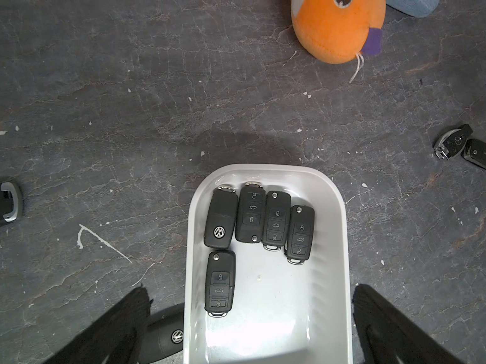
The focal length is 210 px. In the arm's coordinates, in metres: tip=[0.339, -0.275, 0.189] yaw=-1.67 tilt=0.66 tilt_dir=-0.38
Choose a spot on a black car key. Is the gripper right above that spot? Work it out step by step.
Black car key: at (221, 259)
Where the gripper would land: (223, 250)
Offset right in the image ≈ -0.003 m
Offset up in the image ≈ -0.009 m
Image right, in the arm's axes = (cos(yaw), sin(yaw)) = (cos(-1.67), sin(-1.67)) = (-0.099, -0.995)
Image up, in the arm's axes = (-sin(yaw), cos(yaw)) = (0.995, -0.099)
Move = offset right × image right + offset up × image up = -0.003 × (-0.099, -0.995) + (-0.009) × (0.995, -0.099) = (-0.009, 0.004) m
Target = tip + move = (0.339, -0.275) + (-0.009, 0.004) = (0.330, -0.271) m
Distance to move = √((-0.009)² + 0.004²) = 0.010 m
Lined up (within 0.02 m)? 0.010 < 0.02, so yes
